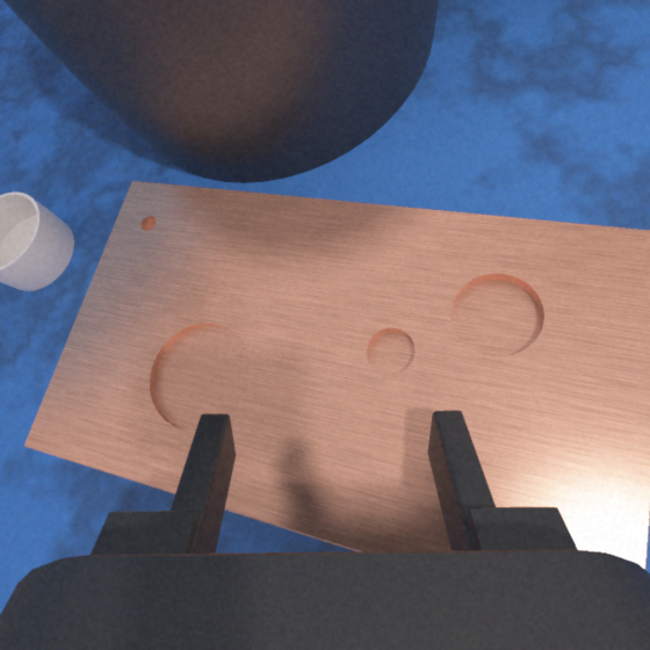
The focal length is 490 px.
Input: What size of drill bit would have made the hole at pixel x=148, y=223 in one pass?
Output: approx. 0.7 cm
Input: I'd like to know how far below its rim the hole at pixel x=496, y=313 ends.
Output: approx. 0.5 cm
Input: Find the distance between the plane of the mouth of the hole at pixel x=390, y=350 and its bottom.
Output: approx. 0.5 cm
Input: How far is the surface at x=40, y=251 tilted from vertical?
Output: approx. 1°
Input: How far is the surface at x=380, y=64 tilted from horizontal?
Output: approx. 85°
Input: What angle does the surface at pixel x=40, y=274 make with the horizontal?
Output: approx. 88°
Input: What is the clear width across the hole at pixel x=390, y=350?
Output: approx. 1.6 cm
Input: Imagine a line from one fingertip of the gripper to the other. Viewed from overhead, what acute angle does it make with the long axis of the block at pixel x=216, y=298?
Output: approx. 15°
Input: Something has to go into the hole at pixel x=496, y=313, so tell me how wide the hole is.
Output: approx. 2.9 cm
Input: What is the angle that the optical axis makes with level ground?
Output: approx. 67°
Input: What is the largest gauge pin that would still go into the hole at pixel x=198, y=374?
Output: approx. 4.0 cm
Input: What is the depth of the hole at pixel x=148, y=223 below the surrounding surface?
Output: approx. 0.6 cm
